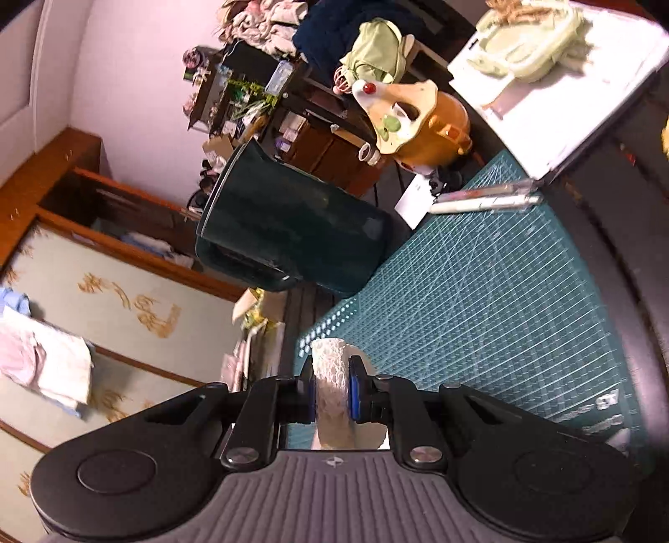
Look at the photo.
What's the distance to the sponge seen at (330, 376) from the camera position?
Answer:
0.11 m
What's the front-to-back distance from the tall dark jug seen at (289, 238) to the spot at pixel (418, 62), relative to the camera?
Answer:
0.53 m
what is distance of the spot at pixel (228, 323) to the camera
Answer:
2.10 m
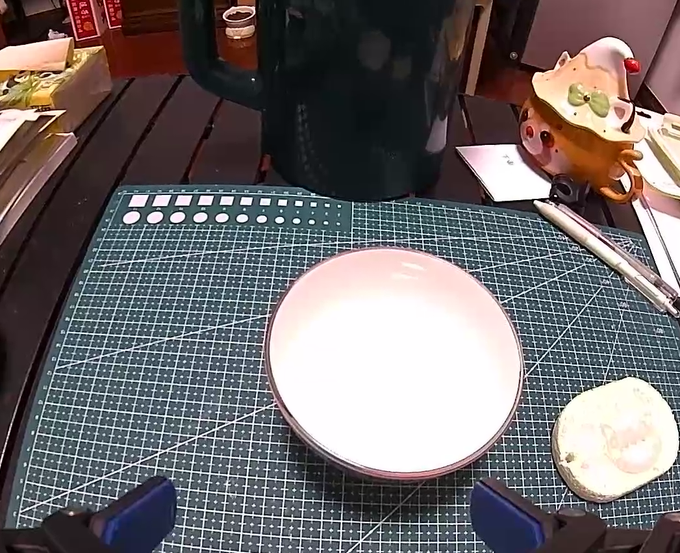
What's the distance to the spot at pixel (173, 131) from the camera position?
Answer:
0.40 m
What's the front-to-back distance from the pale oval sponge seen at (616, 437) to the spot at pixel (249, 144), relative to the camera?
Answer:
0.17 m
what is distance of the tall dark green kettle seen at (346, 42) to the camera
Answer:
0.27 m
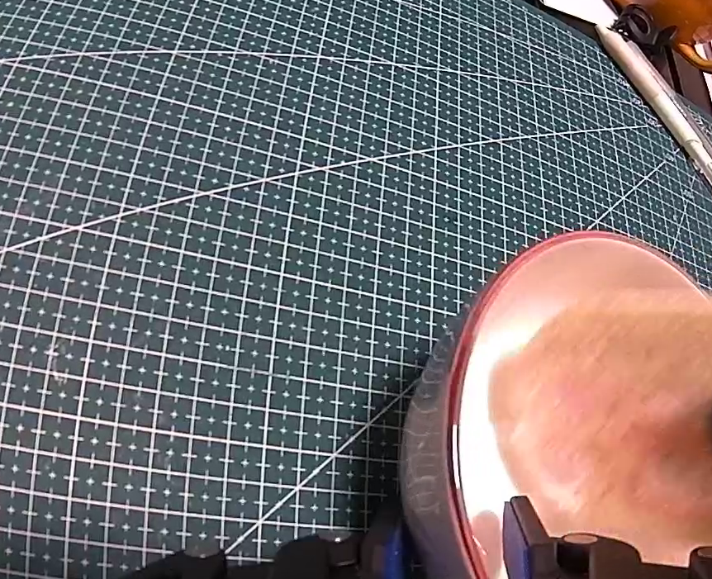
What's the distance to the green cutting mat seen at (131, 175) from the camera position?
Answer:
0.17 m
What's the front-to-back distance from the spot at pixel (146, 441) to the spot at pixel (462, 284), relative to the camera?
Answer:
0.06 m
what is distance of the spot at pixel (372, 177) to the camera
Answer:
0.21 m
